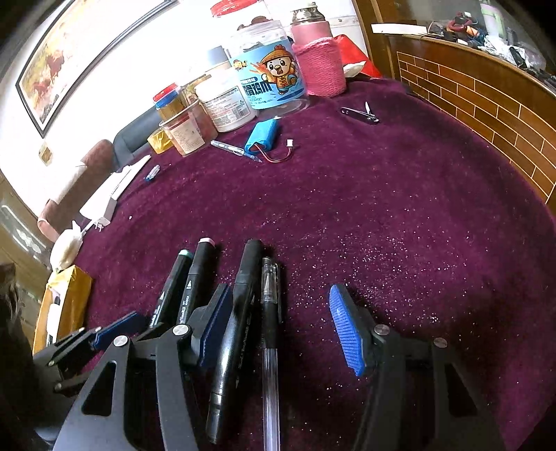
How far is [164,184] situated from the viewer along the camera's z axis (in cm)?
32.0

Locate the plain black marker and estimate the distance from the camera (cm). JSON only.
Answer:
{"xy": [240, 312], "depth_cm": 12.3}

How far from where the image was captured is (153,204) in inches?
11.40

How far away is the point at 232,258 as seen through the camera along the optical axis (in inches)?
6.80

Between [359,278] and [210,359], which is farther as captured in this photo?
[359,278]

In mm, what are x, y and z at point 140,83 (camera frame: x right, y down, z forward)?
(-1089, -1192, 1077)

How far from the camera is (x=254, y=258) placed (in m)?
0.15

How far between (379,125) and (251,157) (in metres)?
0.17

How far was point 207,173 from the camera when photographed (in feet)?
0.91

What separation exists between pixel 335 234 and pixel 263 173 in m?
0.12

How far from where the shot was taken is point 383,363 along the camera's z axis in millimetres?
57

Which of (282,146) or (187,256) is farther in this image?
(282,146)

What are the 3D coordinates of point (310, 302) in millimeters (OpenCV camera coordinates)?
(19, 42, 130)

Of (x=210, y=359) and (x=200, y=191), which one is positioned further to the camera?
(x=200, y=191)

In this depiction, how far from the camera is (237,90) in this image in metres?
0.30

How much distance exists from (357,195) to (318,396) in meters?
0.15

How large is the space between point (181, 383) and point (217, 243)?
0.486ft

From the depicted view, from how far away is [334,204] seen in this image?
0.559 feet
